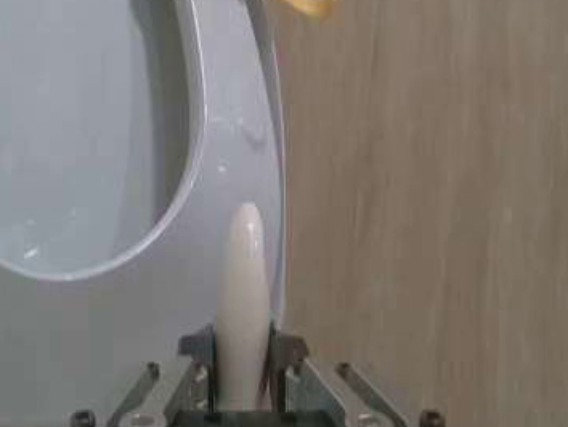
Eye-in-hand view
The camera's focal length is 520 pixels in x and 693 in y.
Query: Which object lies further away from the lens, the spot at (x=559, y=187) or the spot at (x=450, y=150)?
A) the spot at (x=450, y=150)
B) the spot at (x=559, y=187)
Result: A)
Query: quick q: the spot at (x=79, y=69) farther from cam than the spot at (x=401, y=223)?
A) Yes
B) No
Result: B)
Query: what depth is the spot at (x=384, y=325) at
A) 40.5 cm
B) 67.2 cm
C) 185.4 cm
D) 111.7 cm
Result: B)
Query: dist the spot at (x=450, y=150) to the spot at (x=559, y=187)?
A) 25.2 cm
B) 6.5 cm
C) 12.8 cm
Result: C)
